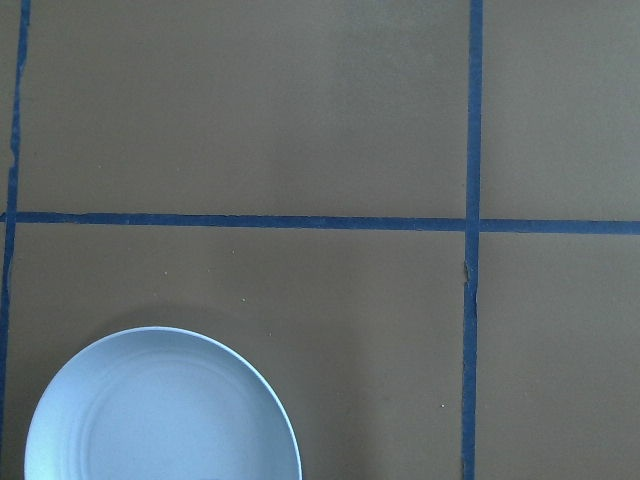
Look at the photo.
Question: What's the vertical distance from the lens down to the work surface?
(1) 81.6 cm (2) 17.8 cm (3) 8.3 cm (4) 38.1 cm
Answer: (4)

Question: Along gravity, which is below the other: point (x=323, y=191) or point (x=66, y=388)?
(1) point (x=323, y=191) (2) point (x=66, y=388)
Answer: (1)

